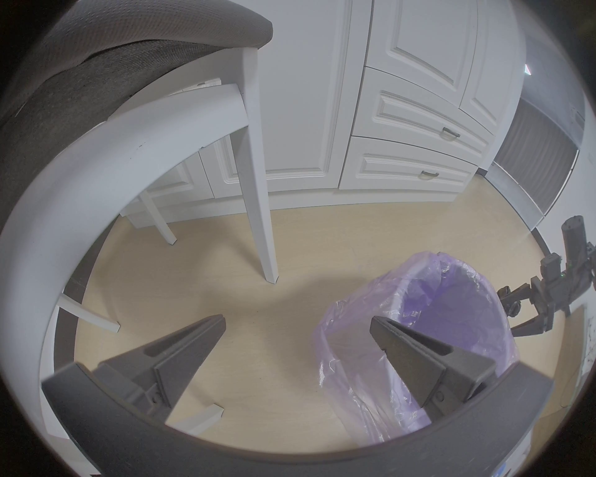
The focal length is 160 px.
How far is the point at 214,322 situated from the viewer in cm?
8.2

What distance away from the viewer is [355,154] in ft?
1.397

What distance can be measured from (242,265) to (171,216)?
0.346 m

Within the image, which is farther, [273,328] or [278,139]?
[278,139]

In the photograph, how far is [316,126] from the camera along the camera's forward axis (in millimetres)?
350

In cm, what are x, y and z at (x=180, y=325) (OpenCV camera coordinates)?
(-28.3, 21.0, 30.8)

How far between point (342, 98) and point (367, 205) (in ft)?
1.337

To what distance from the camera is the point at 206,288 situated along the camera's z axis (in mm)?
374

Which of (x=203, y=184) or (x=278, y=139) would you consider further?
(x=203, y=184)

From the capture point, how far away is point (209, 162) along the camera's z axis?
0.369 m

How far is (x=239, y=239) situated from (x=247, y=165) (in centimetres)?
35.4

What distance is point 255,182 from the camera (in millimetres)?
172

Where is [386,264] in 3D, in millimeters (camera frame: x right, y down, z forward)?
(268, 76, 444)

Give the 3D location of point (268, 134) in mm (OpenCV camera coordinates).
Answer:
(-71, -257, 348)

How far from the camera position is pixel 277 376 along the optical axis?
10.41 inches

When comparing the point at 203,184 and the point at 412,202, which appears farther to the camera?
the point at 412,202

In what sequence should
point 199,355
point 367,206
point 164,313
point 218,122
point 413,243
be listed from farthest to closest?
point 367,206 > point 413,243 > point 164,313 > point 218,122 > point 199,355

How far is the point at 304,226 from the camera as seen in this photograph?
0.523 meters

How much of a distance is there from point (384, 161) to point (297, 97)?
0.335 metres

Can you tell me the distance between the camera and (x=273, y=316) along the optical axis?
345mm

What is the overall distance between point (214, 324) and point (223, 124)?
13.6 cm

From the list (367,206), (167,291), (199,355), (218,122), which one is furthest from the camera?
(367,206)

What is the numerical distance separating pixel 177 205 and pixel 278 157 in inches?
14.60
